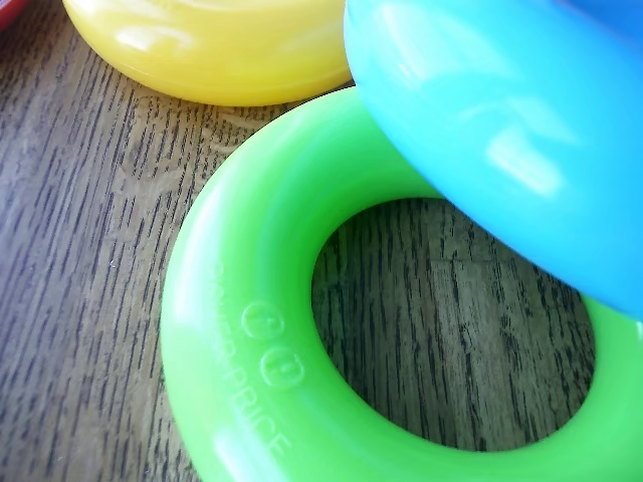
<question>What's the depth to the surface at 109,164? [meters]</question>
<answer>Somewhere near 0.123 m.</answer>
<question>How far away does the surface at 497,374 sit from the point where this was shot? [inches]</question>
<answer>Estimated at 4.1 in.</answer>
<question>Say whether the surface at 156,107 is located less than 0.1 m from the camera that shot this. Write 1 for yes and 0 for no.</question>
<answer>0</answer>
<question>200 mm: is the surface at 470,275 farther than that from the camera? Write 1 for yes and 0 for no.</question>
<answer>0</answer>
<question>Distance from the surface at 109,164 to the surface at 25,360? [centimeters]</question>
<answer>It comes to 4.8 cm.</answer>
